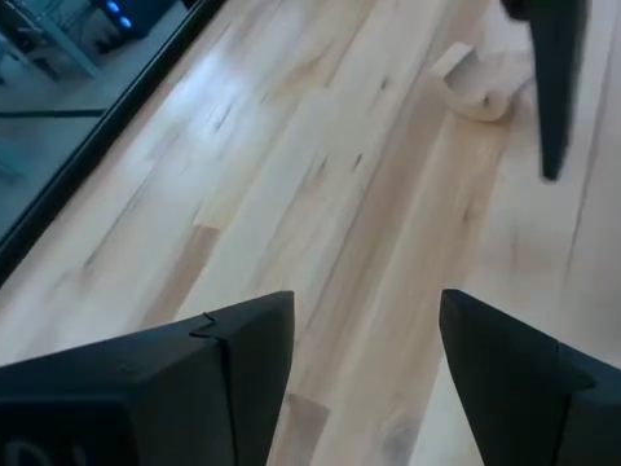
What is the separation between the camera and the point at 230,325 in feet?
0.247

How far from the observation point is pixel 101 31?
3.217 meters

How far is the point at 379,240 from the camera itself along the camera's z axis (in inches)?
9.91

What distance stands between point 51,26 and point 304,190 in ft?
11.062

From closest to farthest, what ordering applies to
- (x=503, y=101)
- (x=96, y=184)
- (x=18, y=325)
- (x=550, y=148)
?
(x=550, y=148)
(x=503, y=101)
(x=18, y=325)
(x=96, y=184)

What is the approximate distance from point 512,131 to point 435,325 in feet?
0.431

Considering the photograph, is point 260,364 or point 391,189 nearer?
point 260,364

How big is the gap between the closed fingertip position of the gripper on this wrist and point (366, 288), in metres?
0.133

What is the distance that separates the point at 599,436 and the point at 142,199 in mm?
387

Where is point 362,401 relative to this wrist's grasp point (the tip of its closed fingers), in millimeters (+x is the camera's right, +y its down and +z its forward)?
(12, 65, 100)

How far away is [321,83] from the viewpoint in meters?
0.365

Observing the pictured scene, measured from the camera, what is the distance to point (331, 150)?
0.312m

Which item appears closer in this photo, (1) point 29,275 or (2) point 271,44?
(1) point 29,275

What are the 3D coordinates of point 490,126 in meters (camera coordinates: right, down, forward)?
(0.115, -0.068, 0.262)

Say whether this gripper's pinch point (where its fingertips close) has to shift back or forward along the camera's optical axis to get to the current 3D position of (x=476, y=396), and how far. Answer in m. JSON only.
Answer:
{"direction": "back", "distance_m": 0.025}

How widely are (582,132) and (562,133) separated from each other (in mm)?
115

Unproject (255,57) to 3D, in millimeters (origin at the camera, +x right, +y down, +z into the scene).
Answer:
(-57, -183, 440)

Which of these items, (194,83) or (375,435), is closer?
(375,435)

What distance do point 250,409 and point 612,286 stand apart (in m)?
0.189

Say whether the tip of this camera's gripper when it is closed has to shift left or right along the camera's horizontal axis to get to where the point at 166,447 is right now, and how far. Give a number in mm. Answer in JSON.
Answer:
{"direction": "left", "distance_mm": 29}

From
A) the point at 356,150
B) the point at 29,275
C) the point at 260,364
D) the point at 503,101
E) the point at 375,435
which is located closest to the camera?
the point at 260,364

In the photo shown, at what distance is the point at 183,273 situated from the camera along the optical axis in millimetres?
312

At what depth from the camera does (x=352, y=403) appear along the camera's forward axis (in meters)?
0.211

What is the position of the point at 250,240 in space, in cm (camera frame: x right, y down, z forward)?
(-4.2, 0.5, 29.9)

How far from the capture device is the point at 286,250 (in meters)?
0.279

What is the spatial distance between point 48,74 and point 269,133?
3.957 m

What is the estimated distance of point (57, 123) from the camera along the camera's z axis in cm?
285.2
